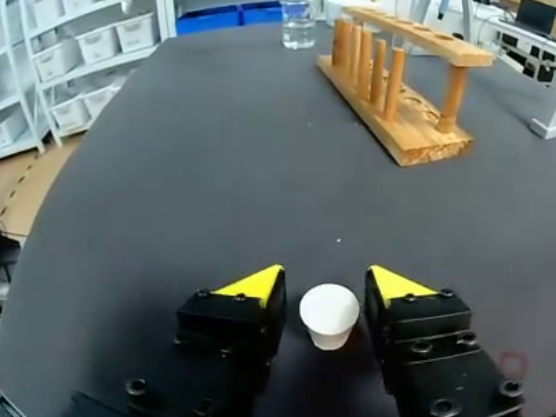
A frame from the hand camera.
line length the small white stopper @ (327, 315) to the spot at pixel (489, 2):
250.5 centimeters
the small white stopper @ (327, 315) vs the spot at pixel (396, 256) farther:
The spot at pixel (396, 256)
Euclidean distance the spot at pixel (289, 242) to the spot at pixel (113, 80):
227.1 centimeters
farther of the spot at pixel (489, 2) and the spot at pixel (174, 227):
The spot at pixel (489, 2)
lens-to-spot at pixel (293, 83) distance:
32.2 centimeters
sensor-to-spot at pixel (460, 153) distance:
19.5 centimeters
